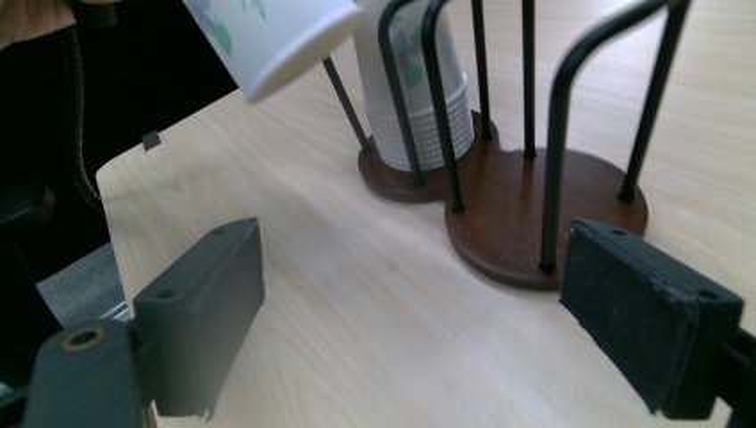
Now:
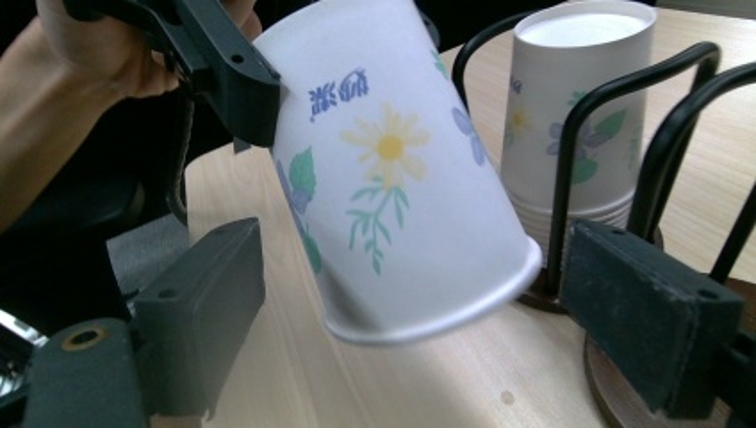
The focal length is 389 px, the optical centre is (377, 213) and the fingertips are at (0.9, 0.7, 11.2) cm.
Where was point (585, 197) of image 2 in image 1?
[420, 99]
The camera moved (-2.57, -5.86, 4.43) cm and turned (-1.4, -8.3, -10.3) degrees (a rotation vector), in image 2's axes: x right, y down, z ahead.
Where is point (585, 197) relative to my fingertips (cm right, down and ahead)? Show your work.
Same point in image 1: (420, 99)
Lens distortion: small
Corrected for the turn = (420, 99) rotated by (1.4, 8.3, 10.3) degrees = (500, 100)
Parallax in y = 100 - 197 = -97 px
Pixels from centre = 100 - 213 = -113 px
Depth = (focal length * move down - pixels from centre * move ahead) / parallax = (389 * (-5.86) - (-113) * 4.43) / (-97) = (-2279.54 - (-500.59)) / (-97) = -1778.95 / (-97) = 18.3 cm
Right of the camera = (x - centre x) * depth / focal length = (585 - 377) * 18.3 / 389 = 9.8 cm
Down from the camera = (y - centre y) * depth / focal length = (197 - 213) * 18.3 / 389 = -0.8 cm
Offset = (right, down, depth) - fingertips = (9.8, -0.8, 18.3) - (0.9, 0.7, 11.2) = (8.9, -1.5, 7.1) cm
Would closing now pinch that exact spot? no
